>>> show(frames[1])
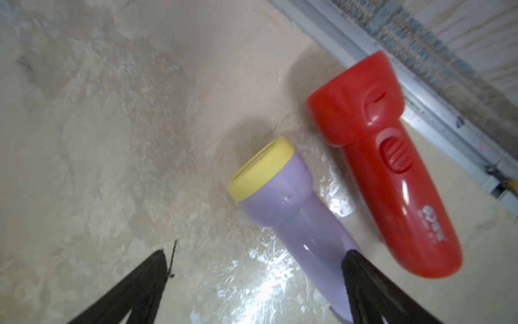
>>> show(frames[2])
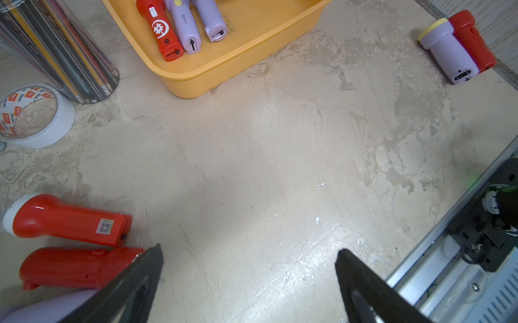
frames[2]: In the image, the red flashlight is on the left.
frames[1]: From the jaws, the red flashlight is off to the right as seen in the photo.
